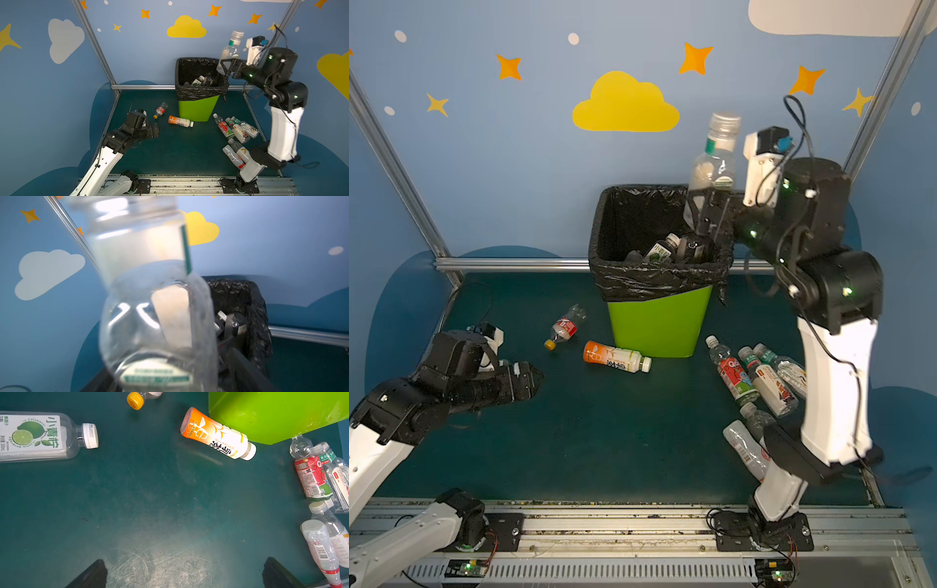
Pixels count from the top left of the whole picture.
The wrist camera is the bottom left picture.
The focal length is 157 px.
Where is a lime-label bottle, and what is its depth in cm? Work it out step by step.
Pixel: (21, 434)
Opposite edges: (29, 460), (31, 412)
Size in pixels = sqrt((31 - 29)**2 + (460 - 412)**2) = 48 px
Real size ~ 6.9 cm
Depth = focal length * real size / size in pixels = 157 * 6.9 / 48 = 22.6 cm
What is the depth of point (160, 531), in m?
0.317
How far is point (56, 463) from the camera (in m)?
0.272
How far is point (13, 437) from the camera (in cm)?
22.6
